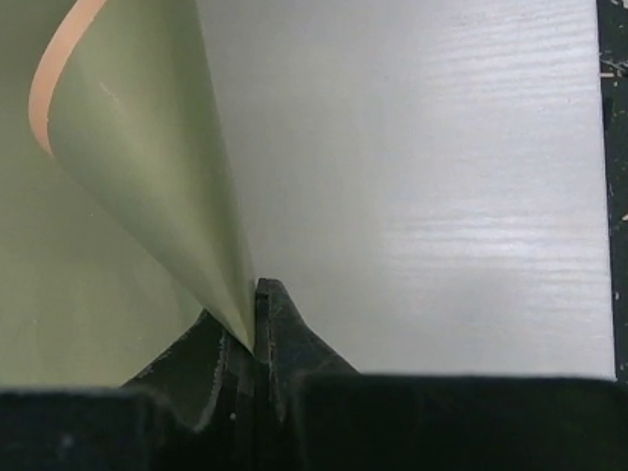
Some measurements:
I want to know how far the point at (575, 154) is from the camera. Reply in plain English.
In camera coordinates, the point at (575, 154) has a depth of 23.8 cm.
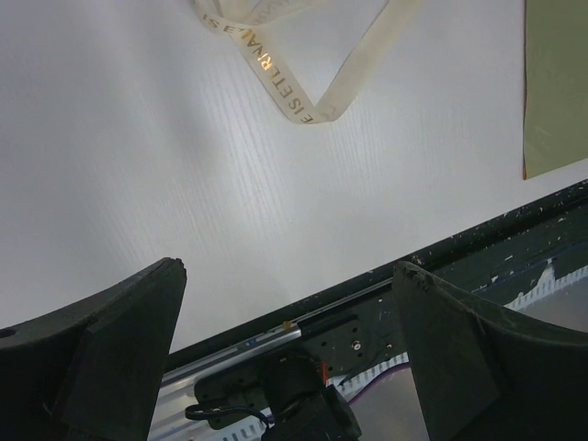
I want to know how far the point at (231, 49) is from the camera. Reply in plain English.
In camera coordinates, the point at (231, 49) has a depth of 28.8 cm.
